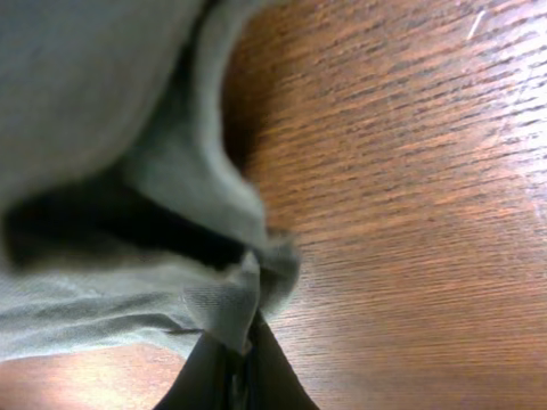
- Camera-to-point at (301,289) range?
- 102 mm
- How far away from the viewer does the point at (545,277) sit?
- 88 mm
- Let me know the depth of the point at (543,264).
- 85 mm
- How far off is the point at (429,253) from whoever took this picture?
- 88 mm
- Is the point at (21,23) less than 30 mm away from where the picture was taken?
- no
- Can you estimate how far the point at (21,23) is from the point at (10,161)?
- 26 mm
- is the point at (10,161) closer than 100 mm to the camera
- yes
- Work out how far the point at (405,155) is from the camera's viewpoint.
- 72 mm
